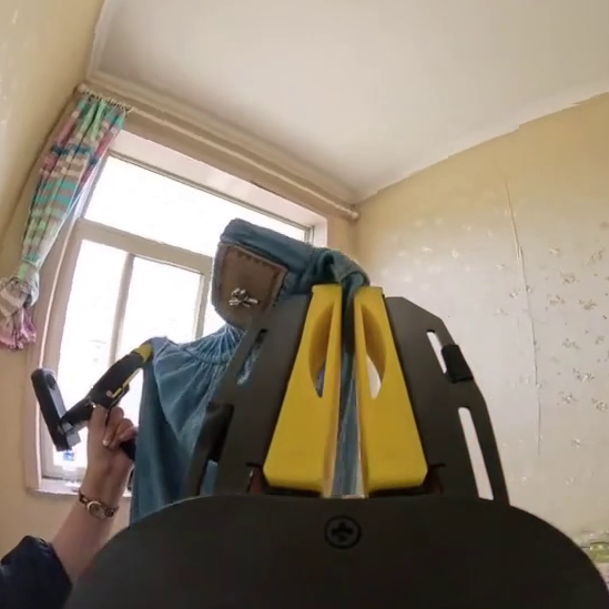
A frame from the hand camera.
> Find the depth of the surface at (x=166, y=111). Give it in m. Digits only.
1.80
> In this picture, how far from the camera is the surface at (x=277, y=192) in m? Digits only.
2.20
> How far away does the surface at (x=589, y=240) sit from the point where this was shot in m? Digits only.
1.17
> How far away from the viewer does the surface at (x=171, y=287) sit in m? Digits only.
1.92
